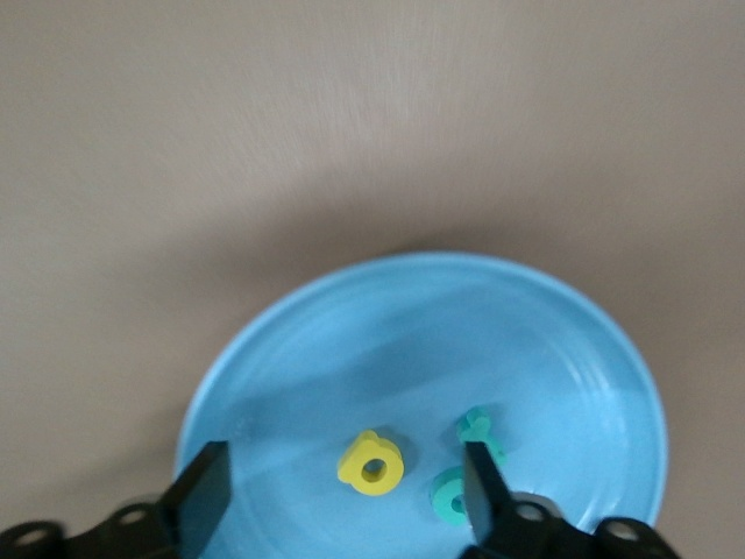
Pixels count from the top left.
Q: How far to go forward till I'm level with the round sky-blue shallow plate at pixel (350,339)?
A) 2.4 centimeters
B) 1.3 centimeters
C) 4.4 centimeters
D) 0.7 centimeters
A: A)
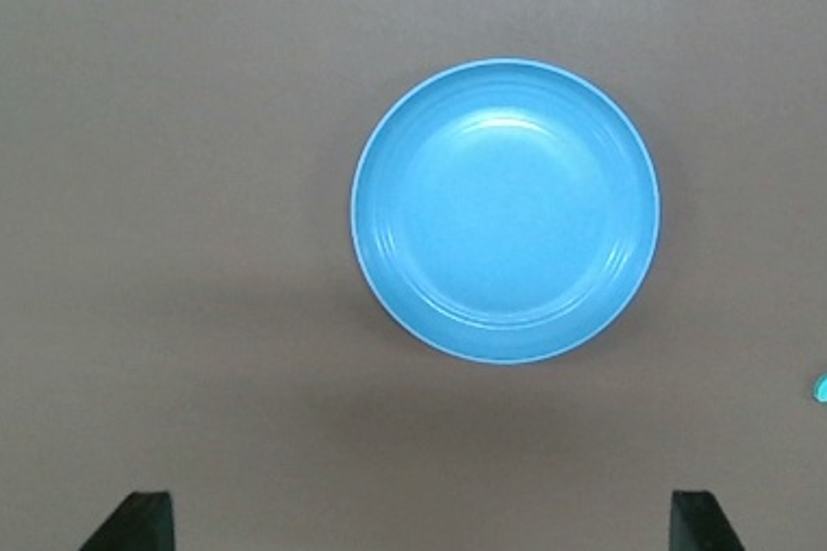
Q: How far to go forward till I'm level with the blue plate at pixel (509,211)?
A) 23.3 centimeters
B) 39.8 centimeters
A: B)
